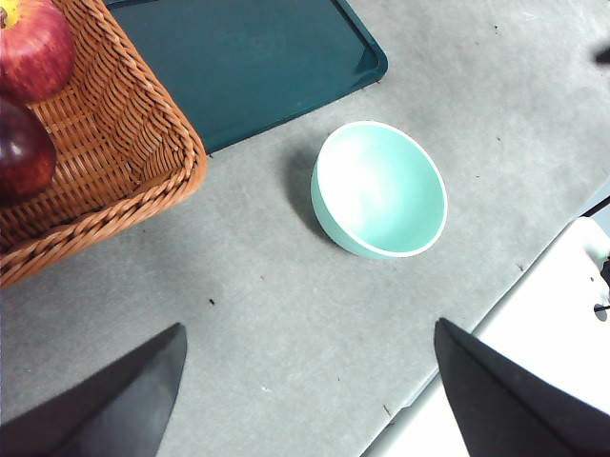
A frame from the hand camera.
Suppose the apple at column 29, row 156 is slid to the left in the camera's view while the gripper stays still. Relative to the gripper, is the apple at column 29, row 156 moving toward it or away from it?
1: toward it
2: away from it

2

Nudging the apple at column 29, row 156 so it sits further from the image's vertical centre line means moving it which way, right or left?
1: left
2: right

1

